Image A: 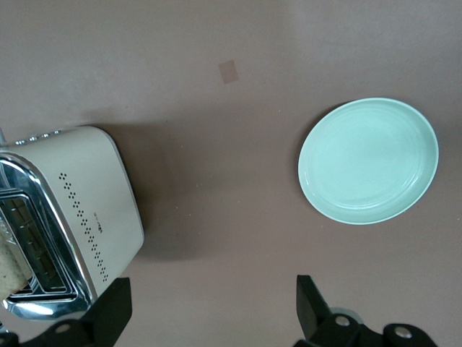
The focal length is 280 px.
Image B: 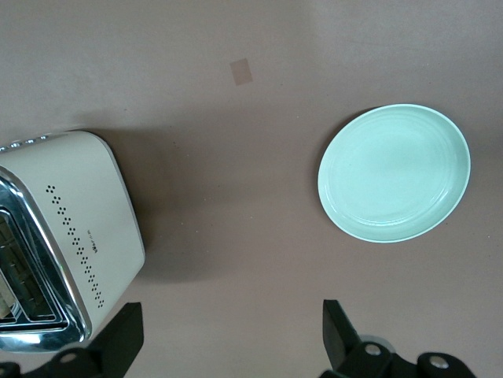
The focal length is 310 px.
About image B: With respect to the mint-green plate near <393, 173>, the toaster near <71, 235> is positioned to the left in the frame.
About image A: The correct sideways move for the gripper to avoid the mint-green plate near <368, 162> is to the left.
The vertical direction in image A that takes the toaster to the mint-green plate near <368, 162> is up.
